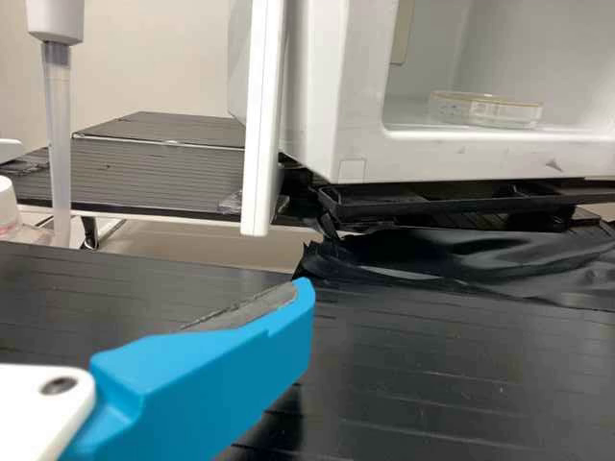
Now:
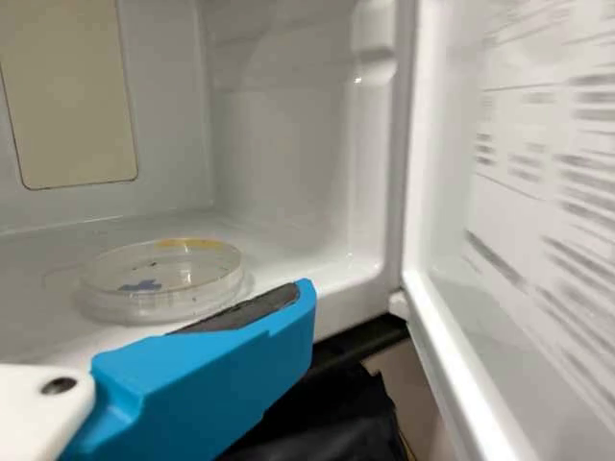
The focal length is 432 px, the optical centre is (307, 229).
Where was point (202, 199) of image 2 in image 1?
[443, 87]
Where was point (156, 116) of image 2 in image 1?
[431, 12]
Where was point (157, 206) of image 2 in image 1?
[411, 86]
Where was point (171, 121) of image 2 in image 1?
[440, 18]
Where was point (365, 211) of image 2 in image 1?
out of view
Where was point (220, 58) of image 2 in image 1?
out of view
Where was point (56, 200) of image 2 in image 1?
hidden
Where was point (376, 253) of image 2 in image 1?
out of view
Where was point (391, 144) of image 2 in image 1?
out of view
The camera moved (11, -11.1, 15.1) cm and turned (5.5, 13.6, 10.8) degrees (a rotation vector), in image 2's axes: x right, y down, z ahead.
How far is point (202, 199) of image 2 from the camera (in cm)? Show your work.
Match in image 1: (443, 87)
Lens distortion: small
Without the rotation = (443, 87) rotated by (-5.5, -13.6, -10.8) degrees = (312, 124)
Shift in x = 312 - 202 = 110 px
Pixels from centre = 312 - 307 = 5 px
Depth = (focal length * move right - pixels from centre * move ahead) / shift = (432 * 11 - 5 * 15.1) / 110 = (4752 - 75.5) / 110 = 4676.5 / 110 = 42.5 cm
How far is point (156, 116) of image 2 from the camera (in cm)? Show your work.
Match in image 1: (431, 12)
Lens distortion: small
Without the rotation = (431, 12) rotated by (-5.5, -13.6, -10.8) degrees = (287, 58)
Shift in x = 287 - 156 = 131 px
Pixels from centre = 287 - 307 = -20 px
Depth = (focal length * move right - pixels from centre * move ahead) / shift = (432 * 11 - (-20) * 15.1) / 131 = (4752 - (-302)) / 131 = 5054 / 131 = 38.6 cm
